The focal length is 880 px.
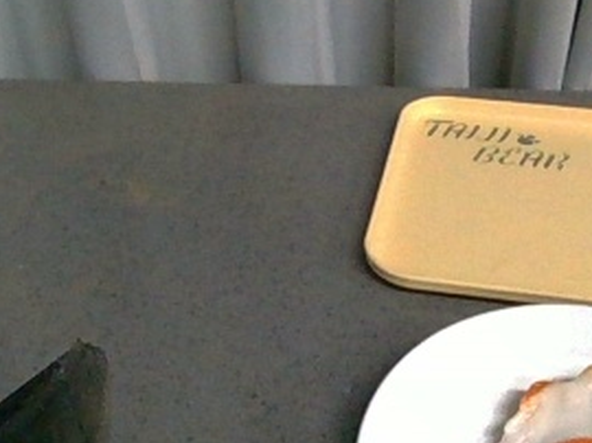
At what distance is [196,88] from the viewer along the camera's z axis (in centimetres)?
73.6

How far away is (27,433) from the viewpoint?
85mm

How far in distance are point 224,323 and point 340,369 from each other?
0.07 metres

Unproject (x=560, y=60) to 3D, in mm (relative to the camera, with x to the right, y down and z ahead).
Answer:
(215, -131, 690)

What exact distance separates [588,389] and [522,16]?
393 mm

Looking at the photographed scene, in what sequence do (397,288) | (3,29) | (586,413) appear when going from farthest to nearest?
(3,29)
(397,288)
(586,413)

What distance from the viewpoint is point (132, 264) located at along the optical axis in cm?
53.0

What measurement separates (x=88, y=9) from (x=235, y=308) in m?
0.32

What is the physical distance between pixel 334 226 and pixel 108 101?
264mm

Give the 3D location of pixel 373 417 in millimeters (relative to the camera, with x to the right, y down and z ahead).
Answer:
(36, 88, 394)

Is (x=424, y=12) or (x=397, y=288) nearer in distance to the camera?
(x=397, y=288)

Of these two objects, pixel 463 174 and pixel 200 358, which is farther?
pixel 463 174

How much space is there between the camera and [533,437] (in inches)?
14.85

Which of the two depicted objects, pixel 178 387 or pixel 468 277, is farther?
pixel 468 277

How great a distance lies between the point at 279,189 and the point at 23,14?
292 millimetres

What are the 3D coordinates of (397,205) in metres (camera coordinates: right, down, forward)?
(0.067, -0.011, 0.567)

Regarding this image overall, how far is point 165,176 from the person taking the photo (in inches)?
24.30

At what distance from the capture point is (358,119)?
67.6cm

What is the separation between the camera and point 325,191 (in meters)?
0.59

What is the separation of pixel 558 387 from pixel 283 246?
0.20 m

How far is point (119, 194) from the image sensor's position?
60.0 centimetres

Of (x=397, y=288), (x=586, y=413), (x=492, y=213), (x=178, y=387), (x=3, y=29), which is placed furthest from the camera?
(x=3, y=29)

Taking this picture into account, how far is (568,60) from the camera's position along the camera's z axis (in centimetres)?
69.4
